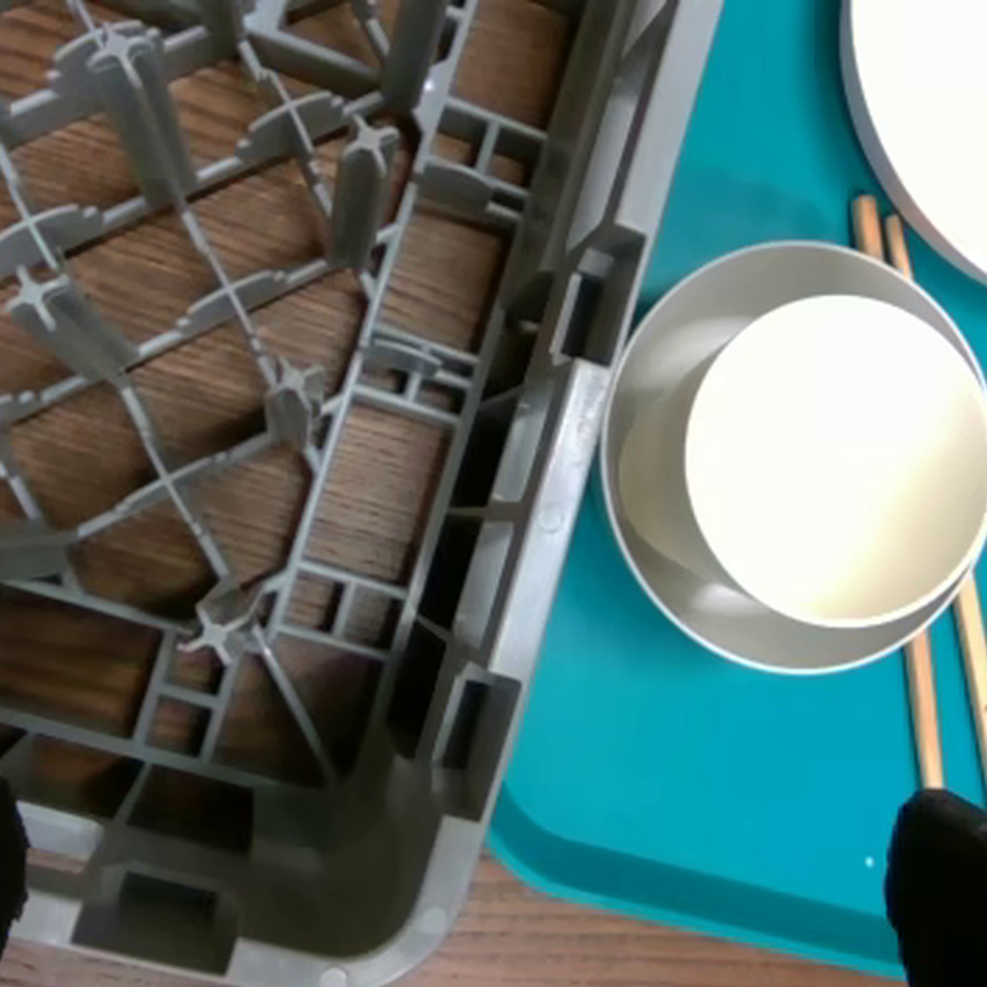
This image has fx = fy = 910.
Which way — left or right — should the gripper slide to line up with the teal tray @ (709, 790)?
right
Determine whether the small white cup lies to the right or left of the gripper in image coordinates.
right
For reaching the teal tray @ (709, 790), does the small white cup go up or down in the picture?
down
